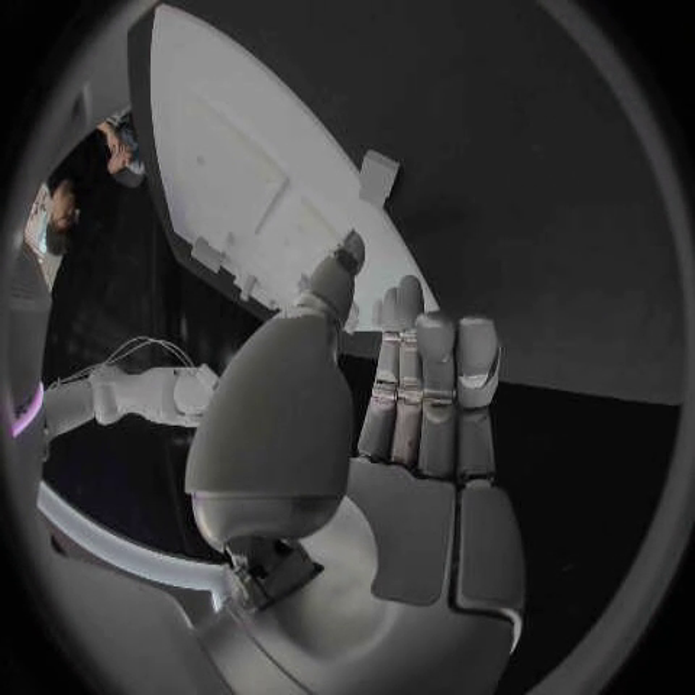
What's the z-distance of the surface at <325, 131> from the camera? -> 97 millimetres from the camera.
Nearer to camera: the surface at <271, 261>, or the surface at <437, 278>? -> The closer one is the surface at <437, 278>.
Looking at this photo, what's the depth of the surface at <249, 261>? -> 295 millimetres or so.
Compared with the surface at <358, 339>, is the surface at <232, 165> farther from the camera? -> No
